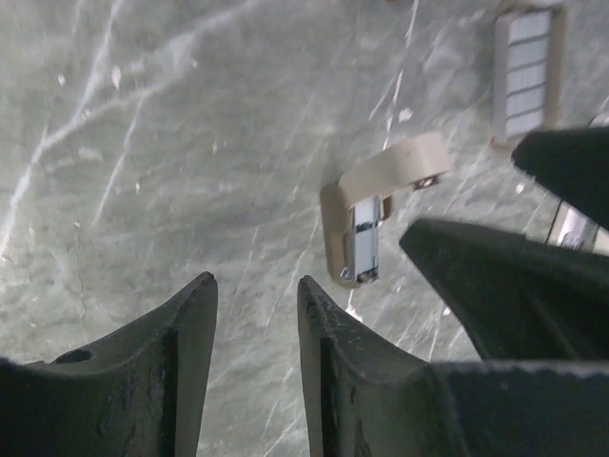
farther from viewpoint the point at column 196, row 368 vs the point at column 567, row 65 ... point at column 567, row 65
foreground pick, the point at column 34, row 167 vs the point at column 202, row 344 ... point at column 202, row 344
distance between the point at column 196, row 368 and the point at column 567, row 65 (cm) ... 29
distance from camera to the point at column 18, row 148 (cm) ... 15
the point at column 89, row 213 depth estimate (cm) ... 17
the point at column 346, row 350 depth from viewpoint (cm) ... 8
